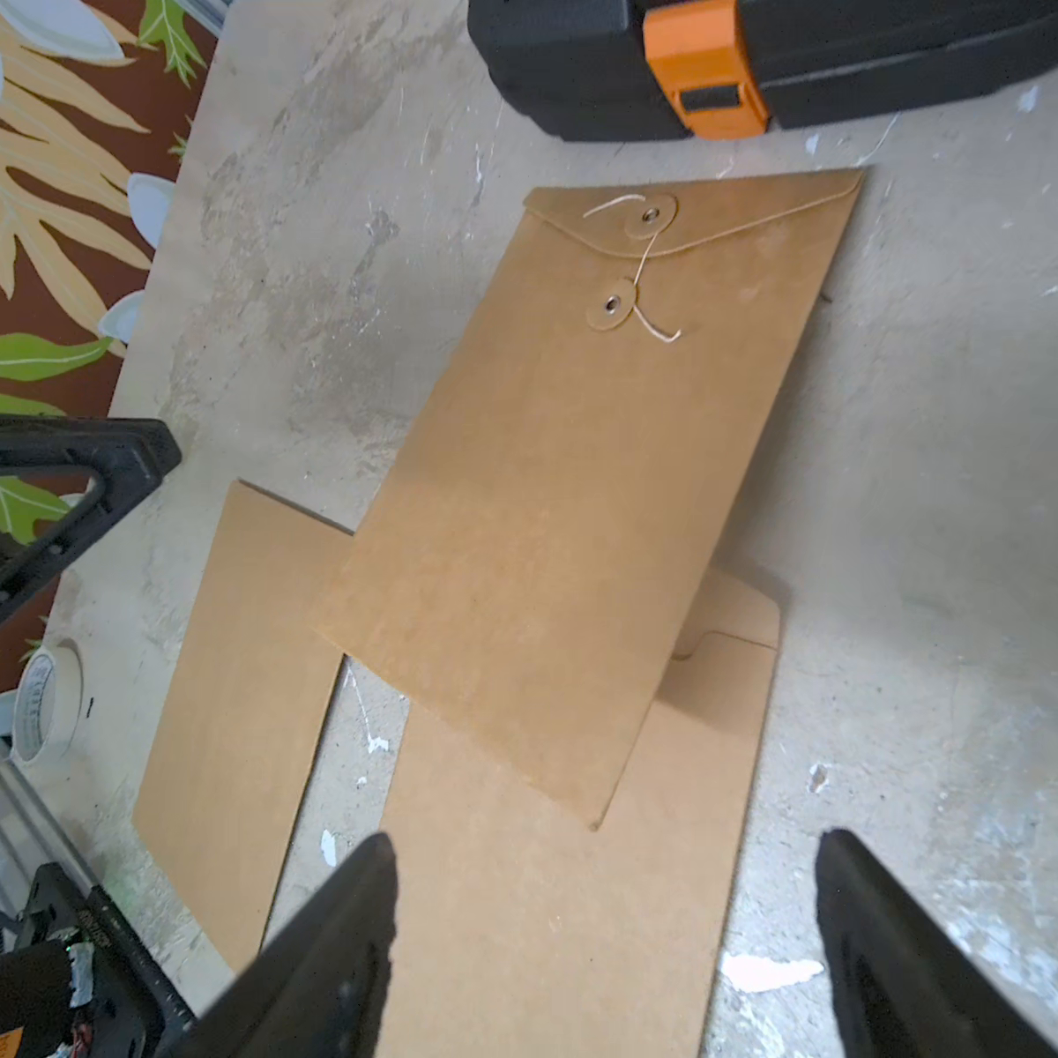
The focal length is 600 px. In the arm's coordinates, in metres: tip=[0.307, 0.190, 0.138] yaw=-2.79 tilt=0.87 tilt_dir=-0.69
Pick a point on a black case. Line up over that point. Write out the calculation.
Black case: at (845, 60)
Where the gripper would land: (800, 776)
Gap right in the picture: about 0.042 m
Gap up in the picture: about 0.218 m
Picture right, in the arm's axes = (cos(yaw), sin(yaw)) = (cos(-2.79), sin(-2.79)) = (-0.939, -0.344)
Picture up, in the arm's axes = (-sin(yaw), cos(yaw)) = (0.344, -0.939)
Move = gap right * picture right + gap up * picture up = 0.042 * (-0.939, -0.344) + 0.218 * (0.344, -0.939) = (0.036, -0.219) m
New position = tip + move = (0.307, 0.190) + (0.036, -0.219) = (0.343, -0.029) m
Distance to move = sqrt(0.036^2 + (-0.219)^2) = 0.222 m
Lined up already (within 0.02 m)? 0.222 >= 0.02, so no
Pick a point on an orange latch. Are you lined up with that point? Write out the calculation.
Orange latch: at (697, 90)
Where the gripper would land: (800, 776)
Gap right in the picture: about -0.010 m
Gap up in the picture: about 0.236 m
Picture right, in the arm's axes = (cos(yaw), sin(yaw)) = (cos(-2.79), sin(-2.79)) = (-0.939, -0.344)
Picture up, in the arm's axes = (-sin(yaw), cos(yaw)) = (0.344, -0.939)
Move = gap right * picture right + gap up * picture up = -0.010 * (-0.939, -0.344) + 0.236 * (0.344, -0.939) = (0.091, -0.218) m
New position = tip + move = (0.307, 0.190) + (0.091, -0.218) = (0.398, -0.028) m
Distance to move = sqrt(0.091^2 + (-0.218)^2) = 0.236 m
Lined up (within 0.02 m)? 0.236 >= 0.02, so no
